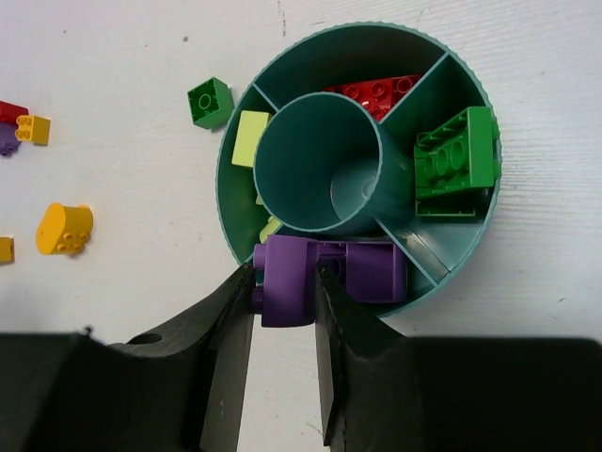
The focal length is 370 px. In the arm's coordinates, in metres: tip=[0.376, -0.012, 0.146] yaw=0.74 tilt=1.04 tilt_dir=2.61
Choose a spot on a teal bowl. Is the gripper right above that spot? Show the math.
Teal bowl: at (343, 54)
Where the gripper would land: (285, 272)
Gap right in the image ≈ 0.004 m
Gap up in the image ≈ 0.121 m
Image right, in the arm's axes = (cos(yaw), sin(yaw)) = (cos(0.74), sin(0.74)) = (0.738, 0.674)
Image up, in the arm's axes = (-sin(yaw), cos(yaw)) = (-0.674, 0.738)
Move = gap right · image right + gap up · image up = 0.004 · (0.738, 0.674) + 0.121 · (-0.674, 0.738) = (-0.079, 0.092) m
New position = tip + move = (0.376, -0.012) + (-0.079, 0.092) = (0.297, 0.080) m
Distance to move = √((-0.079)² + 0.092²) = 0.121 m
Lined up (within 0.02 m)? 0.121 ≥ 0.02, so no
